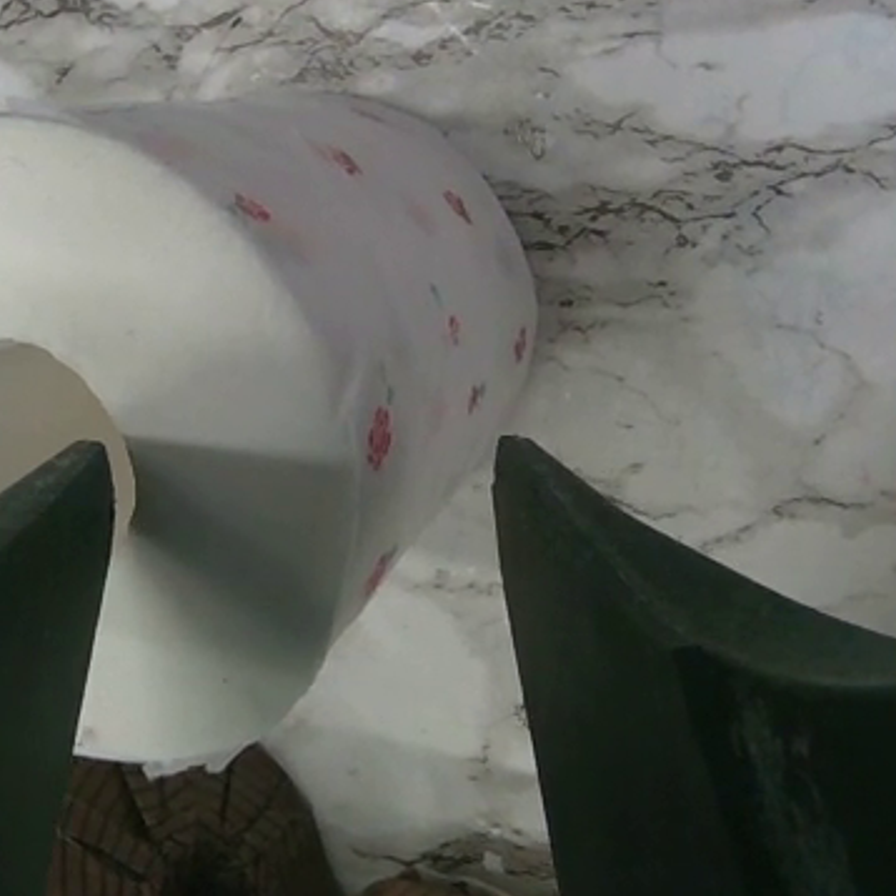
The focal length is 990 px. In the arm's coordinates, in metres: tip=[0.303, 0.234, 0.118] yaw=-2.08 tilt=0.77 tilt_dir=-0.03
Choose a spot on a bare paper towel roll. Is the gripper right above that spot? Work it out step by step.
Bare paper towel roll: pixel (269, 299)
Going straight down, the gripper lands at: (299, 460)
Error right in the image ≈ 0.003 m
Error up in the image ≈ 0.028 m
Image right, in the arm's axes = (cos(yaw), sin(yaw)) = (cos(-2.08), sin(-2.08)) = (-0.487, -0.873)
Image up, in the arm's axes = (-sin(yaw), cos(yaw)) = (0.873, -0.487)
Move = error right * image right + error up * image up = 0.003 * (-0.487, -0.873) + 0.028 * (0.873, -0.487) = (0.023, -0.016) m
Goal = tip + move = (0.303, 0.234) + (0.023, -0.016) = (0.326, 0.218) m
Distance to move = sqrt(0.023^2 + (-0.016)^2) = 0.028 m
Lined up (within 0.02 m)? 0.028 >= 0.02, so no
